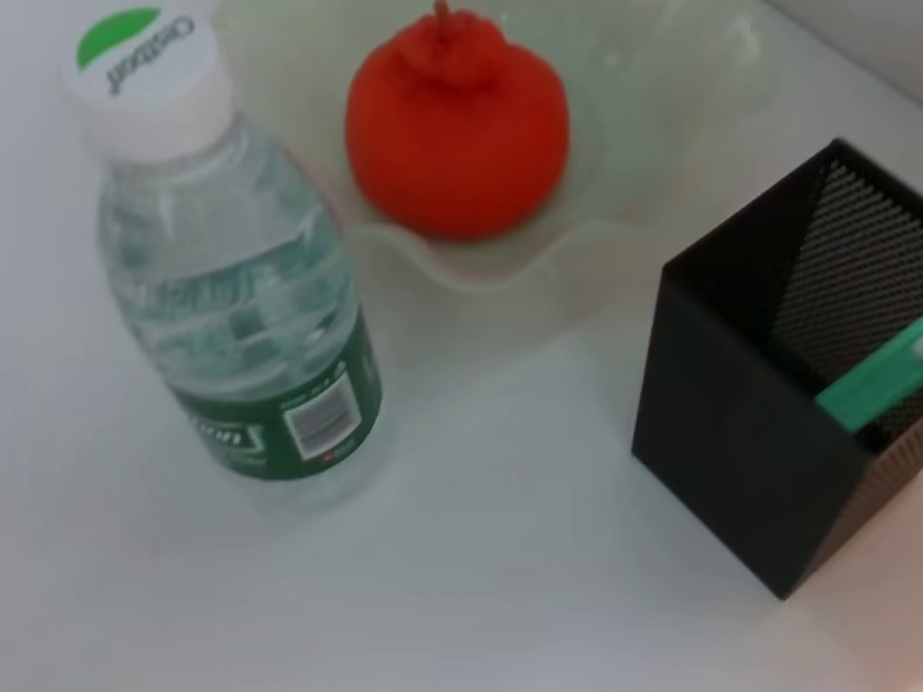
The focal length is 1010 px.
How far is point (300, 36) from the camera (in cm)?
41.3
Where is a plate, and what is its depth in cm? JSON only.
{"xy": [670, 47], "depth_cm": 42.8}
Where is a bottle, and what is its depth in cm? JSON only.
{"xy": [237, 295], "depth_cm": 24.2}
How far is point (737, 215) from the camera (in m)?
0.267
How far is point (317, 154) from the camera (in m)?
0.404
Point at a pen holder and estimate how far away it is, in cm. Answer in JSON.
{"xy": [752, 413], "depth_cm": 26.5}
